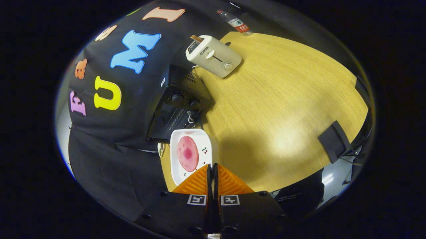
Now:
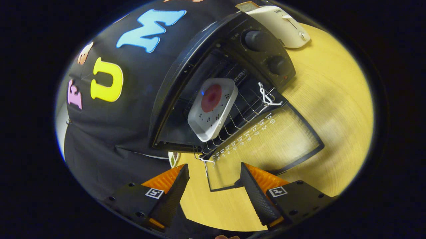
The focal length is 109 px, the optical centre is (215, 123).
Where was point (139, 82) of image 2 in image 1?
[133, 95]
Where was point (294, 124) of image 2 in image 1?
[209, 129]
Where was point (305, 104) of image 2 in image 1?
[215, 118]
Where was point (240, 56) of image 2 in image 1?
[173, 104]
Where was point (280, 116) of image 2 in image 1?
[204, 124]
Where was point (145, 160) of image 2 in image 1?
[140, 153]
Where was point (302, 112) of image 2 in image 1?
[213, 122]
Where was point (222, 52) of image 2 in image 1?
[166, 104]
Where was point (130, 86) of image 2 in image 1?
[127, 98]
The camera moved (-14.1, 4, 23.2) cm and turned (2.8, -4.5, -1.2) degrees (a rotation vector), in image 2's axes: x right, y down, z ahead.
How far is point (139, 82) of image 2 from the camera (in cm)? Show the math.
Match in image 1: (133, 95)
Lens distortion: too large to triangulate
Depth by eye ≈ 46.9 cm
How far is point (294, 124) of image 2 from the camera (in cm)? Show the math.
Match in image 1: (209, 129)
Lens distortion: too large to triangulate
Depth by eye ≈ 16.7 cm
